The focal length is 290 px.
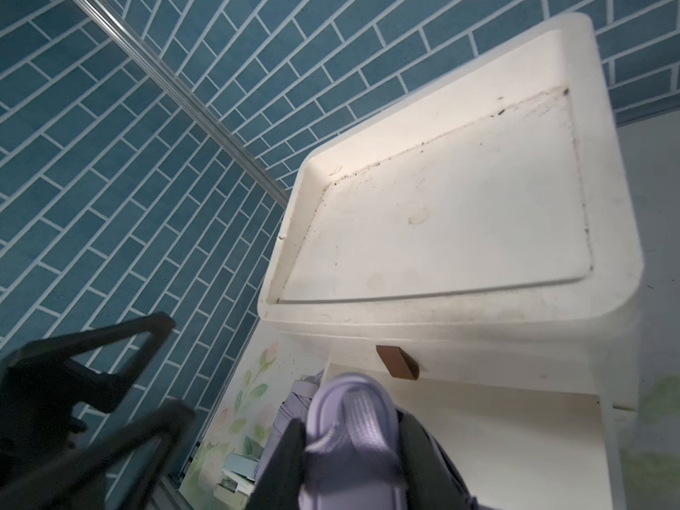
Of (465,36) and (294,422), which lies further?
(465,36)

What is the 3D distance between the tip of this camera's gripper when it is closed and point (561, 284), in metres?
0.116

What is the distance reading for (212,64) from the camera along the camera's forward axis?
65.8cm

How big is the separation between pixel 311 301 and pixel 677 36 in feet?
1.785

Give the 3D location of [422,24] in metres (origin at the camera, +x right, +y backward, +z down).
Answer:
(0.132, -0.466, -0.342)

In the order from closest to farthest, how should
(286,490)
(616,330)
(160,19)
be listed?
1. (286,490)
2. (616,330)
3. (160,19)

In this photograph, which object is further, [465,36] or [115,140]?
[115,140]

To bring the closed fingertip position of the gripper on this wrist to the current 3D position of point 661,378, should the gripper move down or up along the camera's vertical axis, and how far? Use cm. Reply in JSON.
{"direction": "down", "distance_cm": 5.6}

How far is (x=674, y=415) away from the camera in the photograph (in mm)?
245

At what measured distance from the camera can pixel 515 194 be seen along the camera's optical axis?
18.4cm

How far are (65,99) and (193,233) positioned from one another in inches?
12.88

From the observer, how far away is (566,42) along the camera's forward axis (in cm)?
19.0

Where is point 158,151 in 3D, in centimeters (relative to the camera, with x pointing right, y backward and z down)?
(-43.1, -70.0, -22.8)

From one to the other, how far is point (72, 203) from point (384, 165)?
63.2cm

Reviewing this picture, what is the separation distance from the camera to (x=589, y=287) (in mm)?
123

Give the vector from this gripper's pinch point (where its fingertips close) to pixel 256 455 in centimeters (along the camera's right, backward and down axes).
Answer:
(-15.2, -41.5, 28.4)

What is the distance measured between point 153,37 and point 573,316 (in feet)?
2.871

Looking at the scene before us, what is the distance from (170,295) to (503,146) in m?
0.722

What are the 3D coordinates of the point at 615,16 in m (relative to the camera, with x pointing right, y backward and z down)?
(0.349, -0.366, -0.281)

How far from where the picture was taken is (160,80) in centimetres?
70.6

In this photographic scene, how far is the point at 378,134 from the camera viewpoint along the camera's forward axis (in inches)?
11.80

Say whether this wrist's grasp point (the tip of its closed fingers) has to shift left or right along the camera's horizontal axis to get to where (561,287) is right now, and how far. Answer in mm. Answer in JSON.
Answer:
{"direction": "right", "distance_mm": 100}

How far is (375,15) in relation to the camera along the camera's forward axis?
481 mm

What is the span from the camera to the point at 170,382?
2.168 feet

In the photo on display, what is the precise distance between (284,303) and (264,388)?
0.401m

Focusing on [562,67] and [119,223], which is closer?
[562,67]

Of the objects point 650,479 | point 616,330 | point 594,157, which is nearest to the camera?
point 616,330
